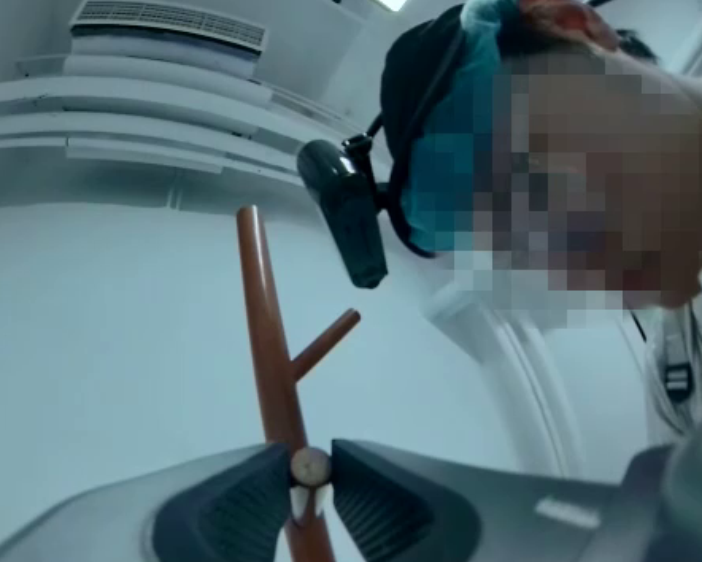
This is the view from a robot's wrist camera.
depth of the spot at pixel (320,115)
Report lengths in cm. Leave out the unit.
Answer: 147.8
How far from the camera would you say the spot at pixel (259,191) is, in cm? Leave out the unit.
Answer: 155.9
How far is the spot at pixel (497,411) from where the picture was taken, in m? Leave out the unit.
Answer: 1.635
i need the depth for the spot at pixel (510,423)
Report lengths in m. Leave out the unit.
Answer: 1.586
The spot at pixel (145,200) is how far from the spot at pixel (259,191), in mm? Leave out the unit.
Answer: 766
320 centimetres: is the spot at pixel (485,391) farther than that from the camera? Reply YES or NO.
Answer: NO
